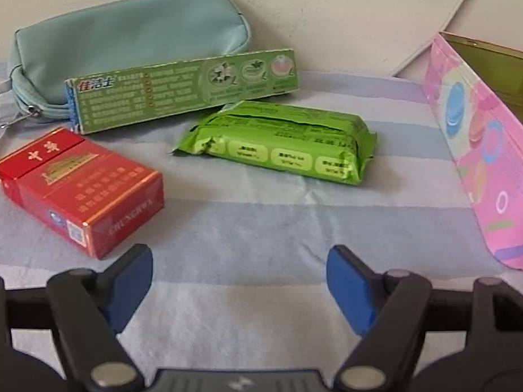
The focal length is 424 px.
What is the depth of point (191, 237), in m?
0.216
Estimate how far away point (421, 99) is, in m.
0.419
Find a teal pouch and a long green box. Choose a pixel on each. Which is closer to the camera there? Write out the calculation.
Teal pouch: pixel (130, 40), depth: about 35.2 cm
Long green box: pixel (181, 88), depth: about 31.3 cm
Comparison: 31.3 < 35.2
Answer: long green box
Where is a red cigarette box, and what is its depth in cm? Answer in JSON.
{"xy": [79, 190], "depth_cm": 20.5}
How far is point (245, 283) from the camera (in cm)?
19.2
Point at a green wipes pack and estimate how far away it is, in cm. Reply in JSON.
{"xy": [277, 145], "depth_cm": 25.7}
